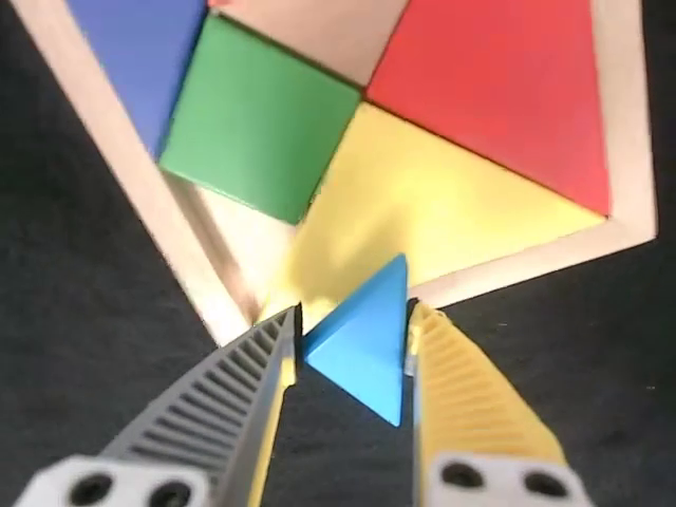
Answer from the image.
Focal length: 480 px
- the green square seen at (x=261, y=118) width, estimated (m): 0.036
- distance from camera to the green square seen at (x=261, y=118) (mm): 109
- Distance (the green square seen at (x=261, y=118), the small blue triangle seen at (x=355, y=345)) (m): 0.060
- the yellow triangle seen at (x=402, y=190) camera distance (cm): 11.8
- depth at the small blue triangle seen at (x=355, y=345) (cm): 12.2
